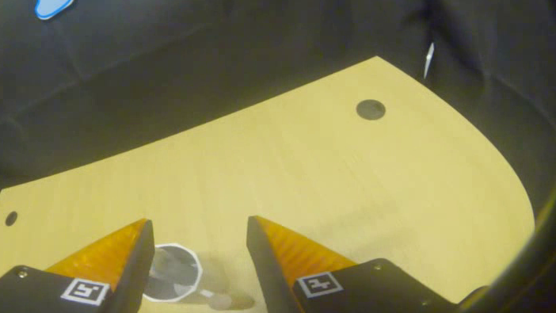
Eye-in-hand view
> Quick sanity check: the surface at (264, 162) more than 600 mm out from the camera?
No.
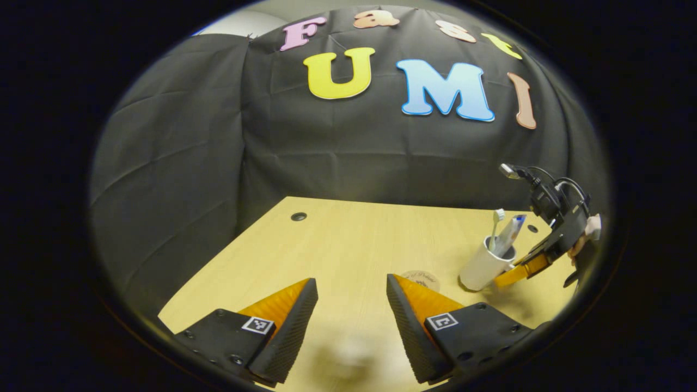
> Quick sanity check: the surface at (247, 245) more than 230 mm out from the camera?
Yes.
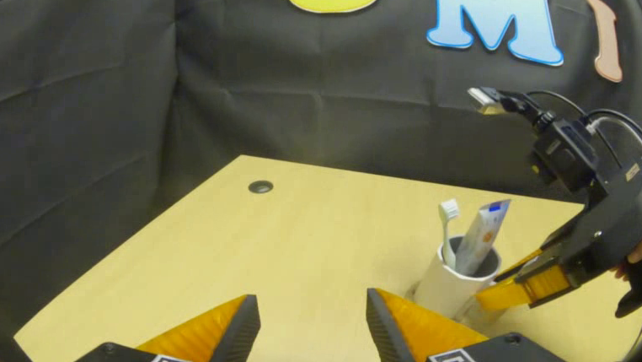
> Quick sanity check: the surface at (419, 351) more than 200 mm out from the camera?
No.
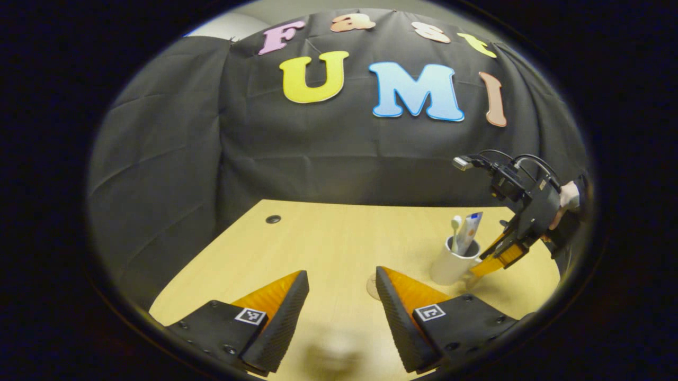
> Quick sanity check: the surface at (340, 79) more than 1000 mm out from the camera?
No.
